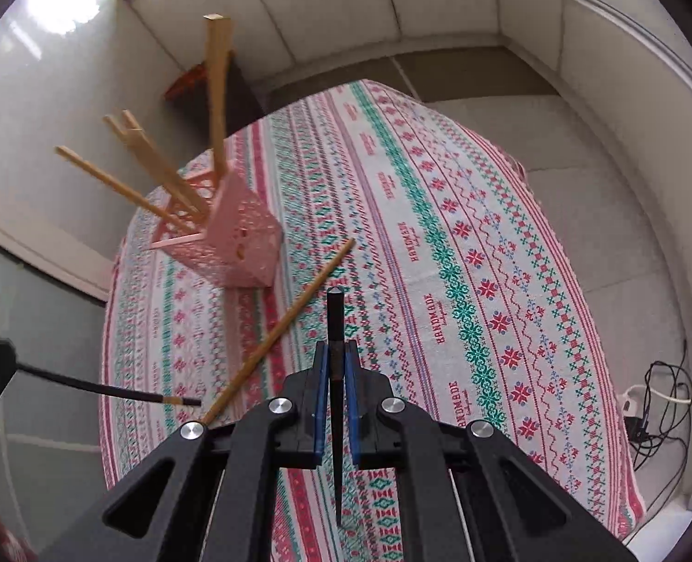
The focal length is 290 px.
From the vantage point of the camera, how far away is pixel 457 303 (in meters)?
0.211

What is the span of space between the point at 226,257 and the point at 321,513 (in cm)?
22.3

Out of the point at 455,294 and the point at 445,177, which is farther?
the point at 445,177

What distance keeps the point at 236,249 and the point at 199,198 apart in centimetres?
7.1

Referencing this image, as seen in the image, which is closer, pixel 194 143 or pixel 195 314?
pixel 195 314

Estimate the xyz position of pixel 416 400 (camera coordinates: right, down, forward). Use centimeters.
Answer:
(5.2, 8.8, 19.3)

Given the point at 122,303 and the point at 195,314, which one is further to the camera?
the point at 122,303

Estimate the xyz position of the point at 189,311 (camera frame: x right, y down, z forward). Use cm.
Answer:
(-17.7, 3.4, 28.7)

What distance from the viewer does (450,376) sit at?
19.2cm

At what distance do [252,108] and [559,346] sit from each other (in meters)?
1.008

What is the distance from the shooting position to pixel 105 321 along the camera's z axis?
338 millimetres

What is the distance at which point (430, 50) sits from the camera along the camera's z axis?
0.794m

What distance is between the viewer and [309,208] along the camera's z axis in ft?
0.953

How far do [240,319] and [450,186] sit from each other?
24.2cm

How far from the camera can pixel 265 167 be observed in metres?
0.332

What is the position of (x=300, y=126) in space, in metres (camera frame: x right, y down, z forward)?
(-0.059, -0.207, 0.340)

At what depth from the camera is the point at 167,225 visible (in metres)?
0.212

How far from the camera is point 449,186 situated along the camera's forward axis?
0.252 meters

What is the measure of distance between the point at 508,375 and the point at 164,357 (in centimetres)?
34.6

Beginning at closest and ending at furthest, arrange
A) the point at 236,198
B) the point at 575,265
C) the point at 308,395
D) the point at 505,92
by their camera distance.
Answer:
the point at 308,395, the point at 236,198, the point at 575,265, the point at 505,92

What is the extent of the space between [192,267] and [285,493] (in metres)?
0.218

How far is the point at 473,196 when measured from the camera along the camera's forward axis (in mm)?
241

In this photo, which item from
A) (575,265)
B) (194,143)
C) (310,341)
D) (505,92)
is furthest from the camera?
(194,143)
